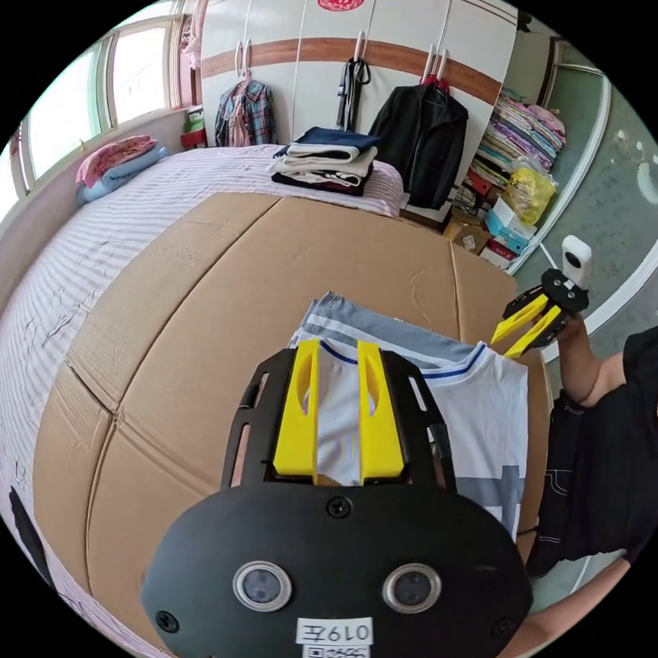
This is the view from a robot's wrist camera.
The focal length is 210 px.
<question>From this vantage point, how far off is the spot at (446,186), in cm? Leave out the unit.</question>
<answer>157.3</answer>
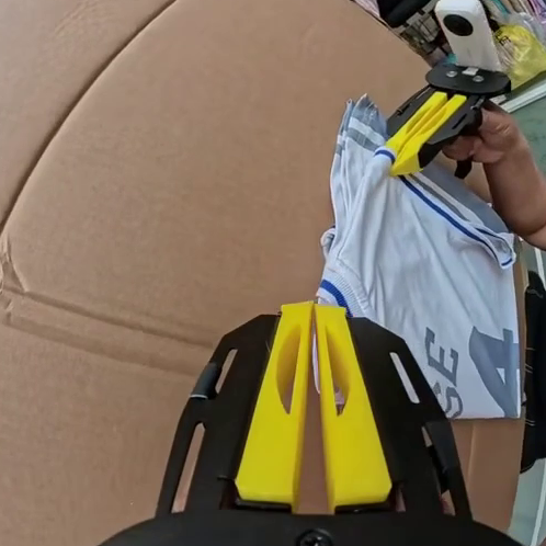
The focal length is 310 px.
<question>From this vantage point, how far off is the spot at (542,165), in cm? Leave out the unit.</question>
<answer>158.6</answer>
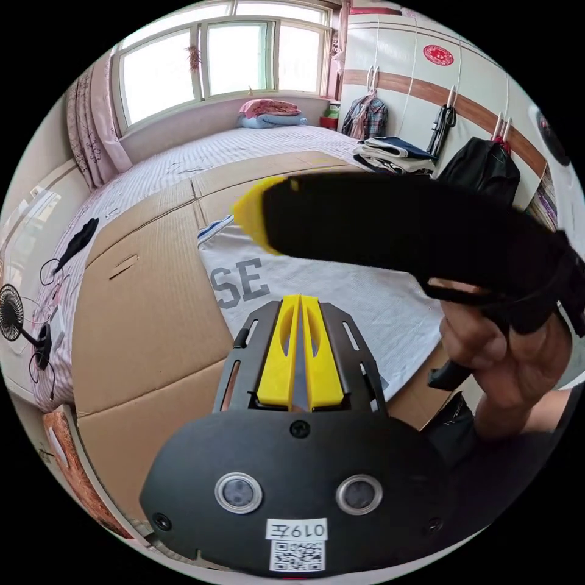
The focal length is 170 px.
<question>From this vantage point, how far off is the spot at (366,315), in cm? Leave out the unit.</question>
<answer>31.9</answer>
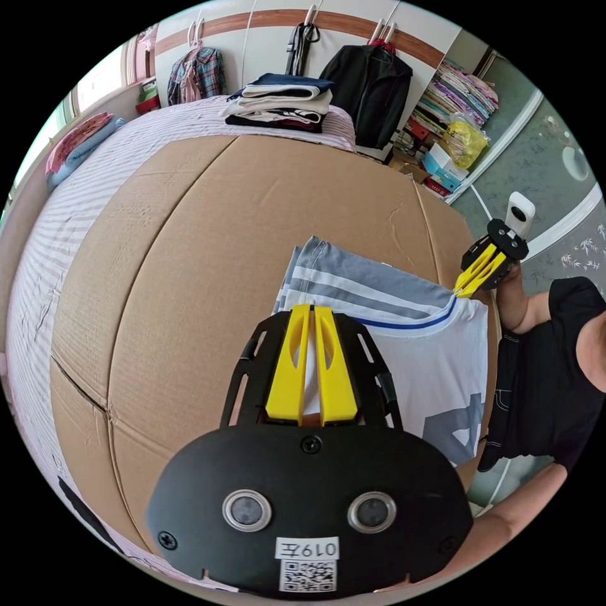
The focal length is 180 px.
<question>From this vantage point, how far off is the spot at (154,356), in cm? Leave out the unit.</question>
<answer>20.7</answer>
